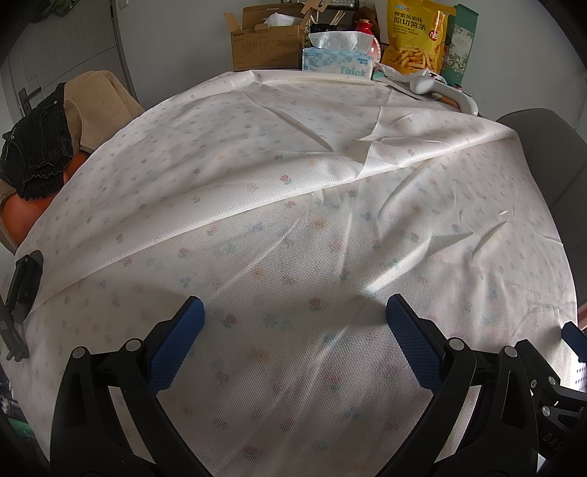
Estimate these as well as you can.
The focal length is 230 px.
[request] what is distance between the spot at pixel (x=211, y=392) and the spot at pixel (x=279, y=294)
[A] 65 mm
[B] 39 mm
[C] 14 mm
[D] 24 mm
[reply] A
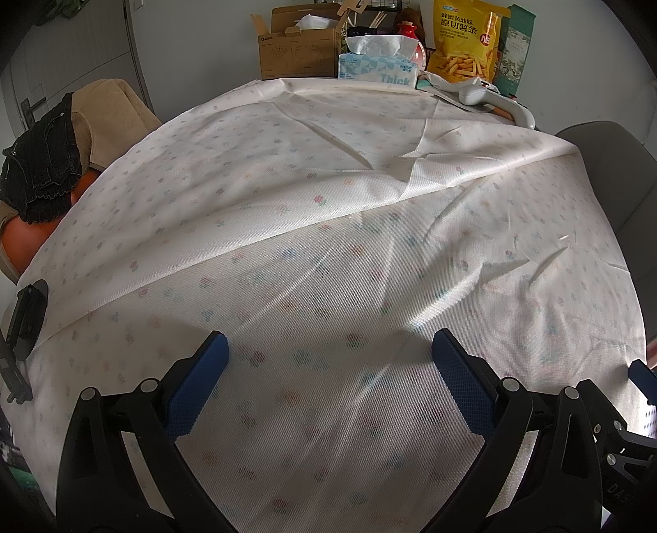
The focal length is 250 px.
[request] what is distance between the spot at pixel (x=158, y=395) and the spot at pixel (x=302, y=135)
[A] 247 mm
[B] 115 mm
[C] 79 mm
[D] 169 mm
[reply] A
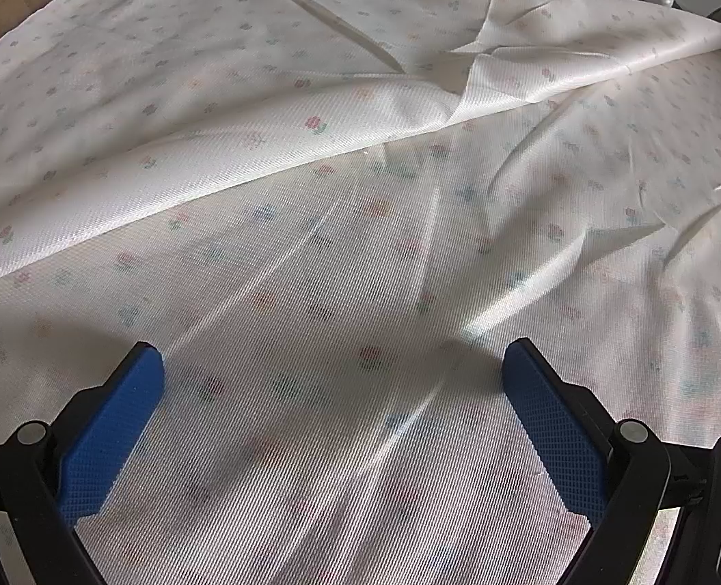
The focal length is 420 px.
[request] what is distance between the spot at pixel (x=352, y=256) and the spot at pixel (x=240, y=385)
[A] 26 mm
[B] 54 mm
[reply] B
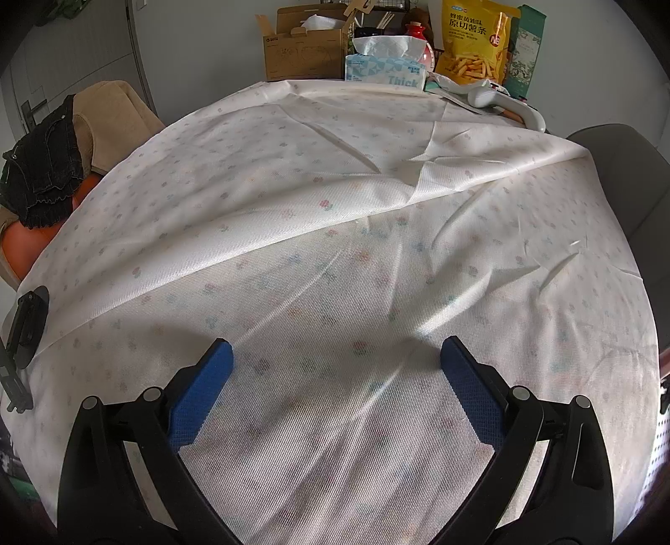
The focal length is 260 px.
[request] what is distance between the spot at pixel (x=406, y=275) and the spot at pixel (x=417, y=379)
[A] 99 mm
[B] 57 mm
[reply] B
